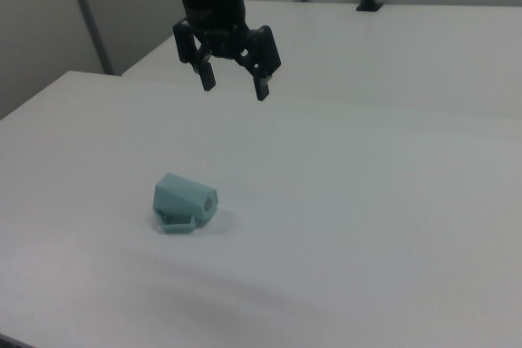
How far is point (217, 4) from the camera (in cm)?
65.4
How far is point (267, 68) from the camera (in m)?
0.69
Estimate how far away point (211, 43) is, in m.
0.72
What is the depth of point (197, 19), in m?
0.67
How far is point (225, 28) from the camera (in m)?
0.69
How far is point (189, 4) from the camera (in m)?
0.66
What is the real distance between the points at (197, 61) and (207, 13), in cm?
10.6
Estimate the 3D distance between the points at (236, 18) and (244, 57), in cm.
5.1
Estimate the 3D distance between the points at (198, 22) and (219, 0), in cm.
4.0
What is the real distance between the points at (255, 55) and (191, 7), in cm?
10.4
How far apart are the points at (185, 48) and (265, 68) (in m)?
0.13
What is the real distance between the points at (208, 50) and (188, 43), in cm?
4.1
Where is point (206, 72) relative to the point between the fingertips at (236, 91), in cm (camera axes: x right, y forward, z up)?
-4.2, 0.4, 2.7
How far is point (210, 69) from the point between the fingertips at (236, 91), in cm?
5.1
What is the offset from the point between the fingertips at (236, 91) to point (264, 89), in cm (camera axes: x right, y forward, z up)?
4.1, -4.0, 0.1
